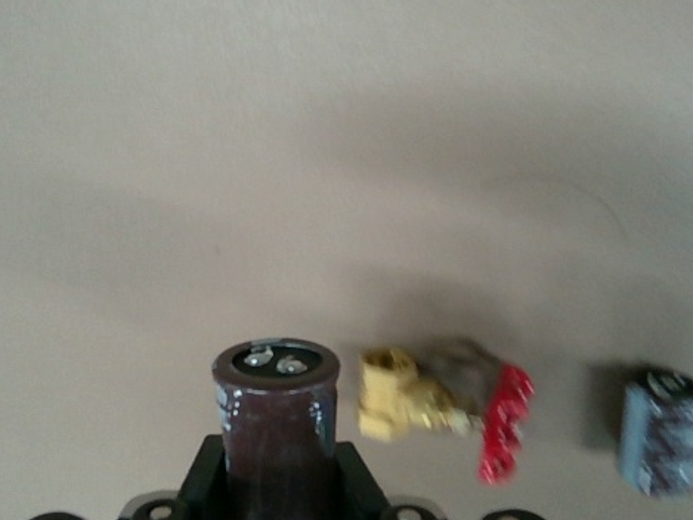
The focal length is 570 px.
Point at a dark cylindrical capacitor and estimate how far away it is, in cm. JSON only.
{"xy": [275, 383], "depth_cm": 12.5}
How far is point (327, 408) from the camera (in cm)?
13.0
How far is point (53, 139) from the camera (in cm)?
26.2
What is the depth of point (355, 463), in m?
0.144
